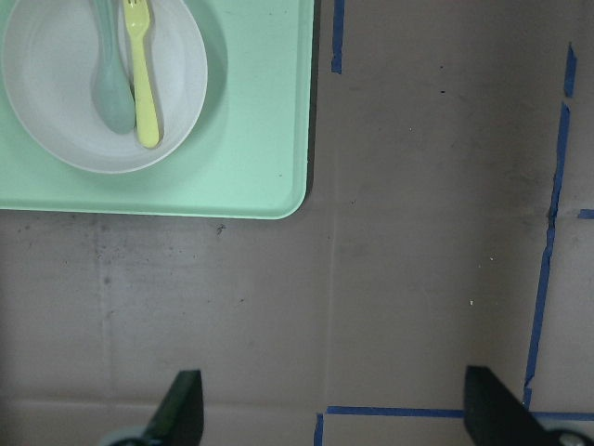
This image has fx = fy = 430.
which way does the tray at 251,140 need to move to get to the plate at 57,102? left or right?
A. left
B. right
A.
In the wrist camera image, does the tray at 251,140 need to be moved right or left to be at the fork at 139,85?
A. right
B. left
B.
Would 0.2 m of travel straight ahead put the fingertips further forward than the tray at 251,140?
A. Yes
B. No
B.
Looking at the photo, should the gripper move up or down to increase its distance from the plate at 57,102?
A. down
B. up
A.
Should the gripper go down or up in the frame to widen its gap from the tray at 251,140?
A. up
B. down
B.
